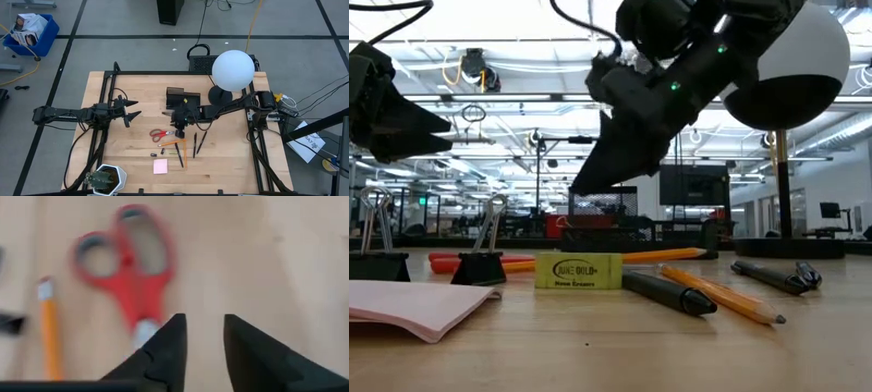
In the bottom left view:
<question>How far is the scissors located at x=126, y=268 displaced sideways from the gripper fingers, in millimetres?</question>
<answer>Should be 47 millimeters left.</answer>
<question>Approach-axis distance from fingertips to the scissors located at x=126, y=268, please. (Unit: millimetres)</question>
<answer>Around 94 millimeters forward.</answer>
